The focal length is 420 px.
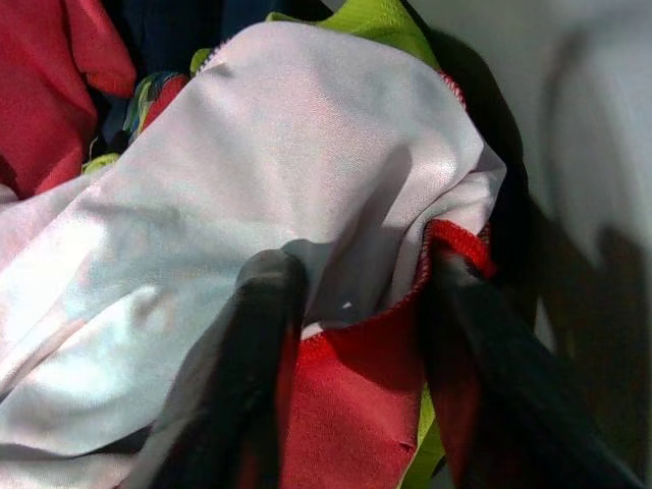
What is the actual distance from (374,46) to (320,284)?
59 millimetres

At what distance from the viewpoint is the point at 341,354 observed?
89 mm

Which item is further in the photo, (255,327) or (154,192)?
(154,192)

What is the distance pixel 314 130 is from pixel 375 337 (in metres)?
0.050

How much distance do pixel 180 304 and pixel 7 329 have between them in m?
0.053

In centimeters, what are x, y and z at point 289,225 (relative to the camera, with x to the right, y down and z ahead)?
(-1.0, -0.5, 10.1)

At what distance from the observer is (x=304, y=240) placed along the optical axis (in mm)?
99

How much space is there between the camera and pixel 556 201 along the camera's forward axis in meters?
0.100

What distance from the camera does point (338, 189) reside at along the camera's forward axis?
3.75 inches

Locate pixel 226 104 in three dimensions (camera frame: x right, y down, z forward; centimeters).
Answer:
(-2.7, -3.7, 10.8)

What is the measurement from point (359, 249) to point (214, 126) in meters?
0.050

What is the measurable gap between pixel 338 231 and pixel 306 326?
2.4 centimetres

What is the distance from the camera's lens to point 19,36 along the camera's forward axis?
0.162 m

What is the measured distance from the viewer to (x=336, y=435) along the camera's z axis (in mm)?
97

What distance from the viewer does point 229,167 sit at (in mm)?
108

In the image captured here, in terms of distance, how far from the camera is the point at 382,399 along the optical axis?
94 millimetres

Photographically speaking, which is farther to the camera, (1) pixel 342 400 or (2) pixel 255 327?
(1) pixel 342 400

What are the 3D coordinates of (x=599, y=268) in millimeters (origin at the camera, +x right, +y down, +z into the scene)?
(59, 5, 89)

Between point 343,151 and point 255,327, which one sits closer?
point 255,327

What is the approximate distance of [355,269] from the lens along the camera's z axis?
0.328ft

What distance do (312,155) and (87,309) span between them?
0.221 feet
